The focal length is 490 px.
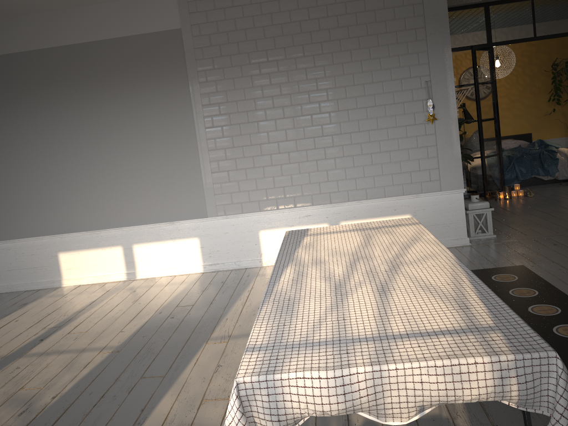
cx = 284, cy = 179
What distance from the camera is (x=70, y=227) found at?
5485 mm

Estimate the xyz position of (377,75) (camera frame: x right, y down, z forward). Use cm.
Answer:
(96, -106, 503)

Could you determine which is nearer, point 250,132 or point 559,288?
point 559,288

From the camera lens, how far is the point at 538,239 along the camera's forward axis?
5.00 metres

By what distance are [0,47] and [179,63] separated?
199 cm

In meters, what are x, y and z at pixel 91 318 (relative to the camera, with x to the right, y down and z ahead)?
(-1.69, 1.22, 4.31)

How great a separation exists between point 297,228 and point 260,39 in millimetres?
2020

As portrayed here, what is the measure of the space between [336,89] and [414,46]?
89 centimetres

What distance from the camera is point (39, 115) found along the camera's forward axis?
538cm

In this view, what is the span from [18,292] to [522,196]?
6916mm

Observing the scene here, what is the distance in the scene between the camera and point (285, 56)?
5.08 metres

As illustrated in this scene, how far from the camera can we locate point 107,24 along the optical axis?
205 inches

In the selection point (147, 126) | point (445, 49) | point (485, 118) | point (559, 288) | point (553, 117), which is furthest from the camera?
point (553, 117)

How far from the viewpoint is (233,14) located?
5.08 m

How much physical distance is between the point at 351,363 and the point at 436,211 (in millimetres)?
4128

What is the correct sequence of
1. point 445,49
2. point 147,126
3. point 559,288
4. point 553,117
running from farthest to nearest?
point 553,117
point 147,126
point 445,49
point 559,288

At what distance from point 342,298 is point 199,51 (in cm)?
397

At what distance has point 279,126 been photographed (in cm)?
516

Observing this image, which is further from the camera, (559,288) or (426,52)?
(426,52)

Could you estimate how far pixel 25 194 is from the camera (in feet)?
18.0

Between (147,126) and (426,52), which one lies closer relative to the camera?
(426,52)

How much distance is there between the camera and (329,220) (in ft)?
17.2

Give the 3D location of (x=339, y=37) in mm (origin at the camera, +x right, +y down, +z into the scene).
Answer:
(564, -1447, 5019)
